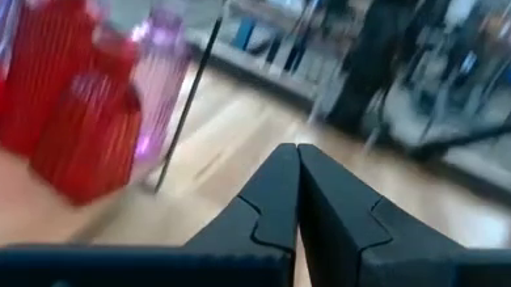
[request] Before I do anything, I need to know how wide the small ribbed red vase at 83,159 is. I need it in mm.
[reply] 57 mm.
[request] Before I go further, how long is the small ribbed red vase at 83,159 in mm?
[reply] 104 mm.
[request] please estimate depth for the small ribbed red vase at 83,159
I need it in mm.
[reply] 279 mm.
